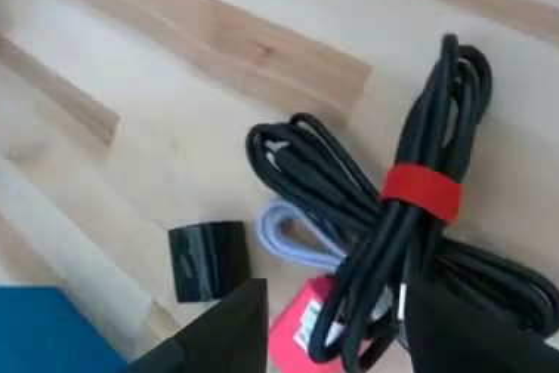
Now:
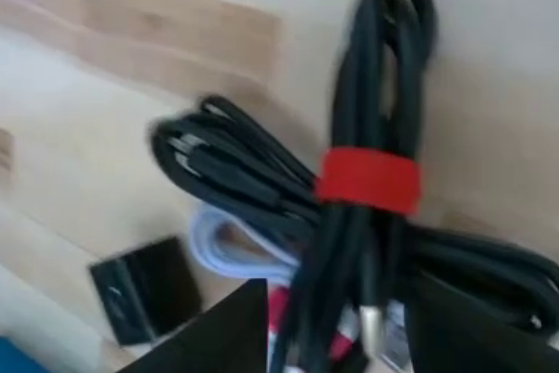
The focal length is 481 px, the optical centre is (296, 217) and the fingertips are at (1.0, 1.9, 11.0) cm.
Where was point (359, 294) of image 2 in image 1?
[400, 275]
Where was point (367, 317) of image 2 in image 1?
[401, 291]
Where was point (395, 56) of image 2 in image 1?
[457, 107]
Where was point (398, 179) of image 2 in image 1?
[444, 195]
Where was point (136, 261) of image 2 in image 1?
[210, 232]
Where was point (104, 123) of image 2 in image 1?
[203, 121]
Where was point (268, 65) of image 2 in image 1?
[354, 101]
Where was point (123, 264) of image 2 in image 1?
[199, 232]
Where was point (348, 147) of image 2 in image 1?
[410, 163]
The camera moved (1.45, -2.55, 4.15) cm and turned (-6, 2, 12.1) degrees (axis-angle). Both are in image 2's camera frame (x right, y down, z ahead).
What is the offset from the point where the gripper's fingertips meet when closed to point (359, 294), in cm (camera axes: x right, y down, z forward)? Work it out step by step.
Match in image 1: (400, 275)
Lens distortion: small
Without the rotation = (400, 275) rotated by (6, -2, -12.1) degrees = (387, 203)
Shift in y = 203 - 294 = -91 px
Pixels from centre = 203 - 217 = -14 px
Depth = (focal length × move down - pixels from centre × move ahead) / shift = (481 × (-2.55) - (-14) × 4.15) / (-91) = (-1226.55 - (-58.1)) / (-91) = -1168.45 / (-91) = 12.8 cm
Right of the camera = (x - centre x) × depth / focal length = (359 - 296) × 12.8 / 481 = 1.7 cm
Down from the camera = (y - centre y) × depth / focal length = (294 - 217) × 12.8 / 481 = 2.0 cm
From the fingertips = (right, down, depth) - fingertips = (1.7, 2.0, 12.8) - (1.0, 1.9, 11.0) = (0.7, 0.1, 1.8) cm
Would the fingertips close on that exact spot? no
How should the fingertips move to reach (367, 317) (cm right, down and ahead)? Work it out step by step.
Match in image 1: (401, 291)
Lens distortion: small
Without the rotation = (401, 291) rotated by (6, -2, -12.1) degrees = (391, 219)
Shift in y = 219 - 317 = -98 px
Pixels from centre = 219 - 217 = 2 px
Depth = (focal length × move down - pixels from centre × move ahead) / shift = (481 × (-2.55) - 2 × 4.15) / (-98) = (-1226.55 - 8.3) / (-98) = -1234.85 / (-98) = 12.6 cm
Right of the camera = (x - centre x) × depth / focal length = (367 - 296) × 12.6 / 481 = 1.9 cm
Down from the camera = (y - centre y) × depth / focal length = (317 - 217) × 12.6 / 481 = 2.6 cm
From the fingertips = (right, down, depth) - fingertips = (1.9, 2.6, 12.6) - (1.0, 1.9, 11.0) = (0.9, 0.7, 1.6) cm
Would the fingertips close on that exact spot? maybe
